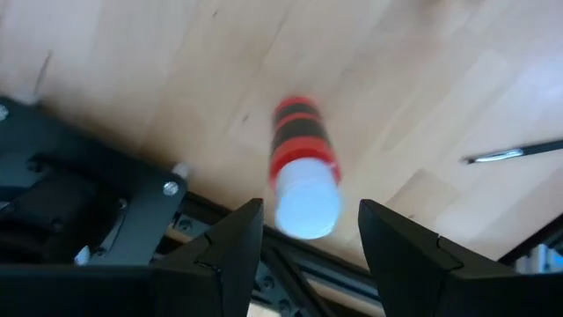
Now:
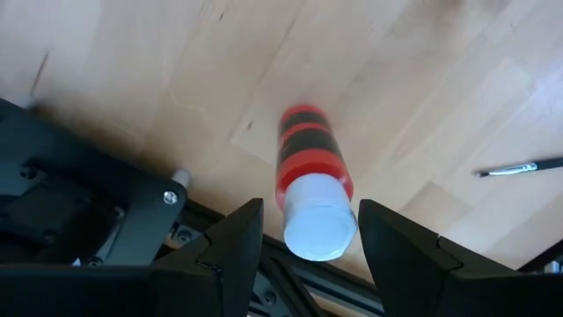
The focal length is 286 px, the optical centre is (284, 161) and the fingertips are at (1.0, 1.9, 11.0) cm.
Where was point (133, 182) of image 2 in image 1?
[135, 175]
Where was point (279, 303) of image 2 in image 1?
[277, 287]
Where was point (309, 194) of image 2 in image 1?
[298, 176]
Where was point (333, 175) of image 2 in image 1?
[323, 160]
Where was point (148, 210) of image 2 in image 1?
[149, 201]
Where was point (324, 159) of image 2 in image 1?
[314, 146]
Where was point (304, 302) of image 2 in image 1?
[303, 289]
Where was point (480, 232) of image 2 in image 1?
[471, 218]
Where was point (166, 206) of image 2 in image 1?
[166, 197]
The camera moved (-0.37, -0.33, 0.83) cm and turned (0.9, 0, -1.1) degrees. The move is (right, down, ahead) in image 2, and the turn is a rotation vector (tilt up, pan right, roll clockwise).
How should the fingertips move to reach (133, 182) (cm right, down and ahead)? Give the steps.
Match in image 1: (135, 175)
Lens distortion: small
With the camera's turn undone = (135, 175) rotated by (-0.9, 0, 1.1) degrees = (135, 177)
Parallax in y = 177 - 182 = -5 px, too small to triangulate
Estimated depth ≈ 18.0 cm
Right of the camera = (x - centre x) × depth / focal length = (133 - 284) × 18.0 / 286 = -9.5 cm
Down from the camera = (y - centre y) × depth / focal length = (182 - 161) × 18.0 / 286 = 1.3 cm
Offset = (right, down, depth) - fingertips = (-9.5, 1.3, 18.0) - (1.0, 1.9, 11.0) = (-10.5, -0.6, 7.0) cm
Would closing now pinch that exact spot? no
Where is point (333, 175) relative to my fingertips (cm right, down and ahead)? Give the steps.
Match in image 1: (323, 160)
Lens distortion: small, but there's too little parallax to triangulate reliably
Estimated depth ≈ 11.4 cm
Right of the camera = (x - centre x) × depth / focal length = (333 - 284) × 11.4 / 286 = 2.0 cm
Down from the camera = (y - centre y) × depth / focal length = (175 - 161) × 11.4 / 286 = 0.6 cm
Offset = (right, down, depth) - fingertips = (2.0, 0.6, 11.4) - (1.0, 1.9, 11.0) = (1.0, -1.3, 0.4) cm
Would closing now pinch that exact spot? maybe
